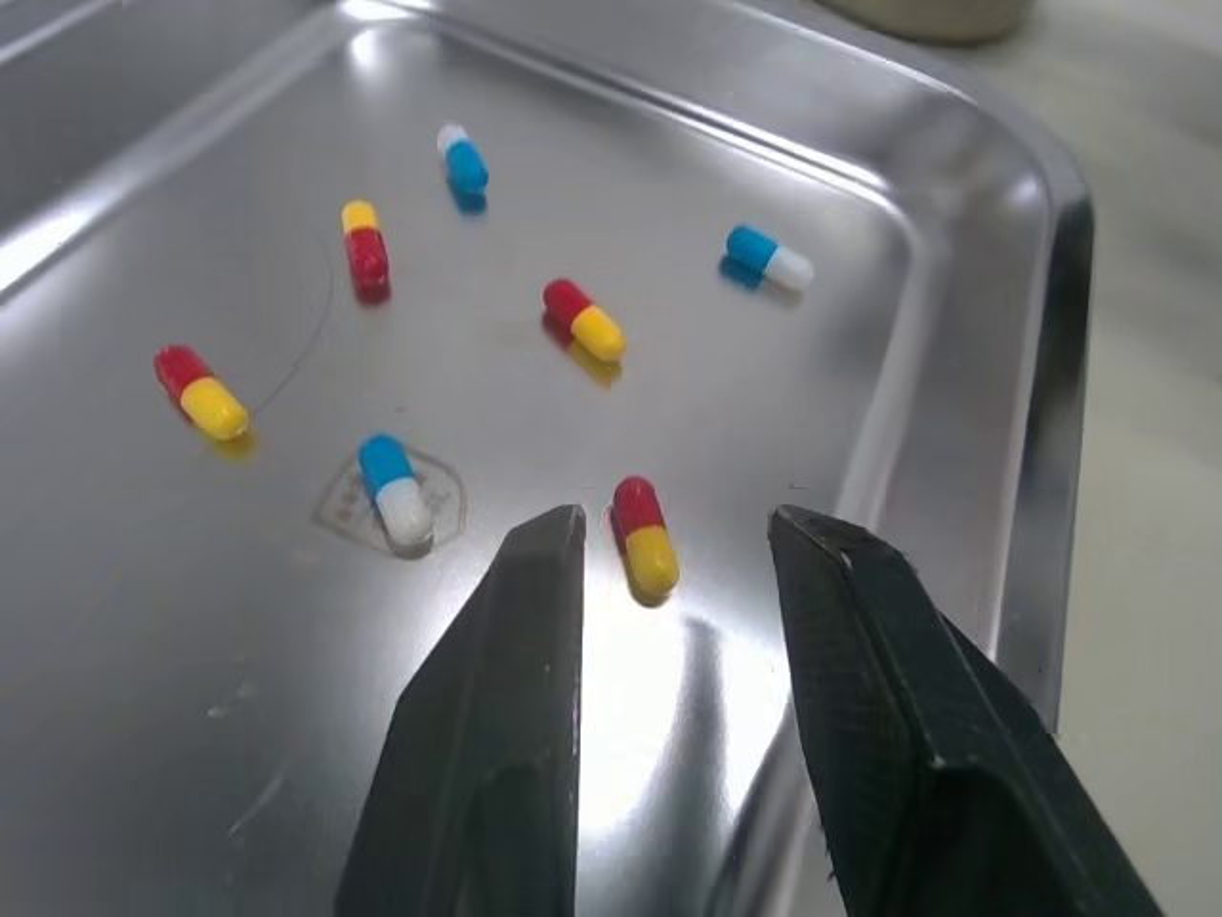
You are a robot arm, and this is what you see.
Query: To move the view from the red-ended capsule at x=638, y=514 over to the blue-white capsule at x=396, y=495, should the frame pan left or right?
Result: Left.
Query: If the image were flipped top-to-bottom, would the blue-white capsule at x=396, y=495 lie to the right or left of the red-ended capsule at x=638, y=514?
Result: Left.
